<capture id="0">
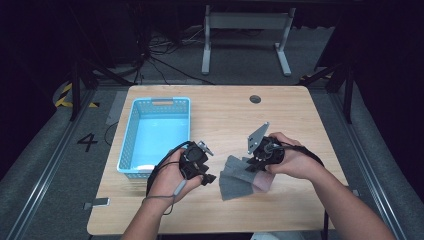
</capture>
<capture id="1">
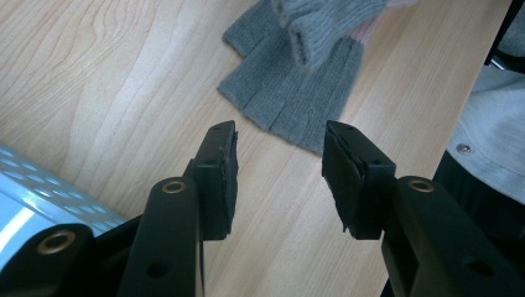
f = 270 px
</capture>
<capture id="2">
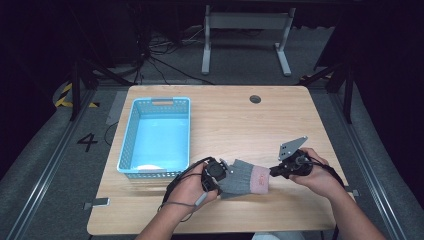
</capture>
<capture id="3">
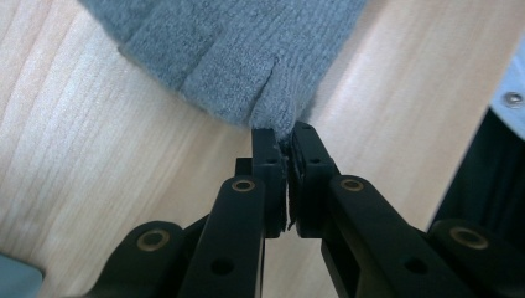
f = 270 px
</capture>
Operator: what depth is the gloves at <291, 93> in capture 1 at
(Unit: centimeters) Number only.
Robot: 20.5
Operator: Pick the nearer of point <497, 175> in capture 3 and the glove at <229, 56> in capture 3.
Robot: glove at <229, 56> in capture 3
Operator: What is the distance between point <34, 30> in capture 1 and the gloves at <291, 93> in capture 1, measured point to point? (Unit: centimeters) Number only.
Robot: 18.5
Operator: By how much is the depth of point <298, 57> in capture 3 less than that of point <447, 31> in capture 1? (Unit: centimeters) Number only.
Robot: 13.6
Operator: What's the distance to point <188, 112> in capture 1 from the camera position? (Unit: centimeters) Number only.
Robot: 19.4
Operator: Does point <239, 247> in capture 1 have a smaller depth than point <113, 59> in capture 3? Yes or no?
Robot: No.
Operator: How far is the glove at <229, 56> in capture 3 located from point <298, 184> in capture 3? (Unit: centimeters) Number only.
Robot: 5.8
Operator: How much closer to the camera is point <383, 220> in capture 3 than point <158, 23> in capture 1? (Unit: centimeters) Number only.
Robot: 13.8
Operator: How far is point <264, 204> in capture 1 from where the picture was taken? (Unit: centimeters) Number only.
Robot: 19.3
